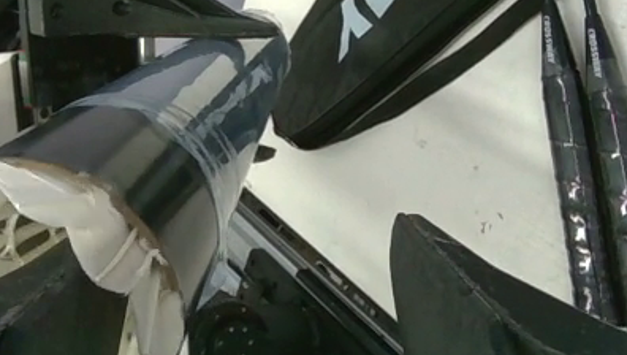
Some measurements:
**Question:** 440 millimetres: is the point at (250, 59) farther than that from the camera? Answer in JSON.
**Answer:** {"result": false}

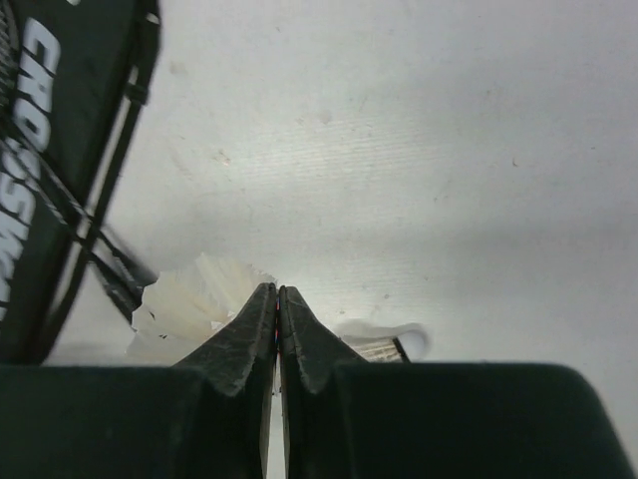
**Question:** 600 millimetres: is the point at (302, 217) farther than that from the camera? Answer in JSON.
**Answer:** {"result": false}

